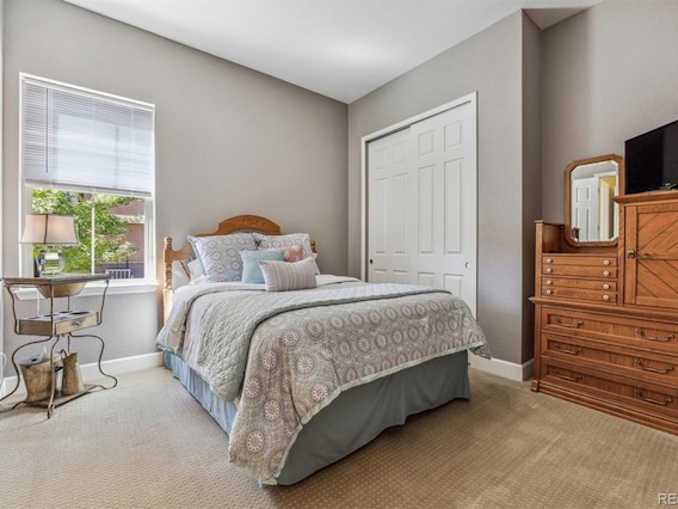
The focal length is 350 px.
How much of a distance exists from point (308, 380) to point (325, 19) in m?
2.91

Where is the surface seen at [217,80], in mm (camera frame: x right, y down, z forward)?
(-1208, -1740, 3579)

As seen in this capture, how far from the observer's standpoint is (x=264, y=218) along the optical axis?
12.7ft

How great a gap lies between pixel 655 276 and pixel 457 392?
1.41 metres

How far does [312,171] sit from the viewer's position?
4.31m

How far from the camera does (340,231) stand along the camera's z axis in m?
4.60

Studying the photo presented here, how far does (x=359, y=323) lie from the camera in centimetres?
184

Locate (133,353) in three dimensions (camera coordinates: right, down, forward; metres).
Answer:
(-1.78, 0.85, 3.13)

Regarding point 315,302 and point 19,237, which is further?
point 19,237

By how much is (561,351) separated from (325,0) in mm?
3188

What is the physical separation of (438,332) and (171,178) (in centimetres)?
270

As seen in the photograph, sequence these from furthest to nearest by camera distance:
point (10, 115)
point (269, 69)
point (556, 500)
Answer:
point (269, 69) → point (10, 115) → point (556, 500)

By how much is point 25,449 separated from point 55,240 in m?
1.21

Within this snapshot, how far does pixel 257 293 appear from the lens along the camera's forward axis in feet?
7.69

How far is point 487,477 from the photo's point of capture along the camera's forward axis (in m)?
1.60

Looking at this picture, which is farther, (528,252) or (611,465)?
(528,252)

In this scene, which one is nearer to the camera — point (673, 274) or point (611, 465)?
point (611, 465)

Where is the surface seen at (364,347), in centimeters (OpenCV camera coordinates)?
(13, 48, 181)

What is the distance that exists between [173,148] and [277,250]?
1.38 metres

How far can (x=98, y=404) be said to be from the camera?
2.44m

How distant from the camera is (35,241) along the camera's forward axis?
7.58 feet

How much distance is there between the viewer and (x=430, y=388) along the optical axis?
2.23 m

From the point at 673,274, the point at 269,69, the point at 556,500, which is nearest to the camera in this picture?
the point at 556,500
